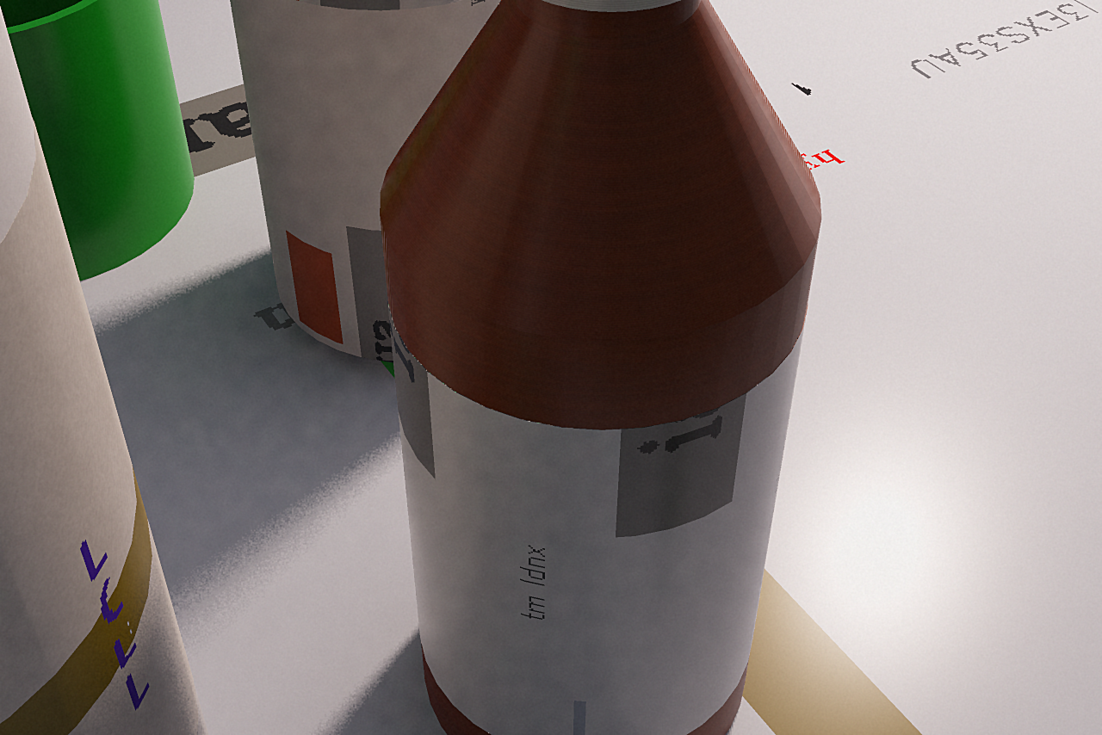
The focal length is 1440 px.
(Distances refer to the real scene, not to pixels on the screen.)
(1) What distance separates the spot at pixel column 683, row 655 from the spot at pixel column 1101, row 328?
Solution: My estimate is 7.4 inches.
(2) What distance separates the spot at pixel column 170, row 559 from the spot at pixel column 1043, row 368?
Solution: My estimate is 8.7 inches.
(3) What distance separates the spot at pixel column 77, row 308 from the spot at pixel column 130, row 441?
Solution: My estimate is 6.8 inches.
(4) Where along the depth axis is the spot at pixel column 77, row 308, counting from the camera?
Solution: 7.2 inches, roughly.
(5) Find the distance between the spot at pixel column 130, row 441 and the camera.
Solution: The depth is 13.7 inches.
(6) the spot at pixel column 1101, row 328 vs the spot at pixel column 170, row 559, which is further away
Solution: The spot at pixel column 1101, row 328 is deeper.
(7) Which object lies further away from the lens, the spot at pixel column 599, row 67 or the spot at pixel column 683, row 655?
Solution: My answer is the spot at pixel column 683, row 655.
